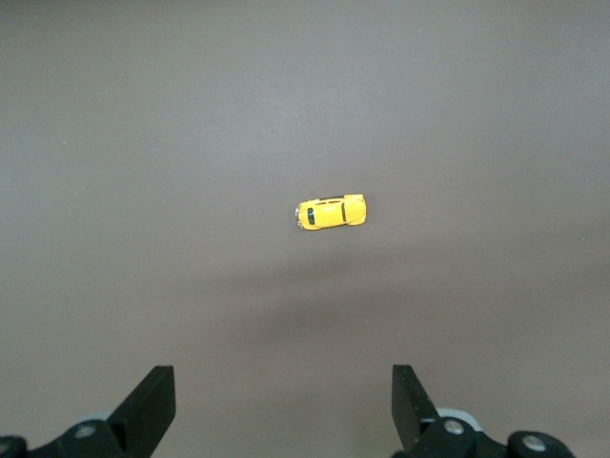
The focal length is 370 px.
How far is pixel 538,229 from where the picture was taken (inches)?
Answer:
23.5
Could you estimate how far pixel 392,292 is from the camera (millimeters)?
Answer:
611
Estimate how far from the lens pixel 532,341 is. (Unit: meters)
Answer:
0.628
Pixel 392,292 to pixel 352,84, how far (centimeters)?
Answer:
33.5
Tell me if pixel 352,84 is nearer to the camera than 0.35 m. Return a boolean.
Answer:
false
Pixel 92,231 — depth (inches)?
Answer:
23.0
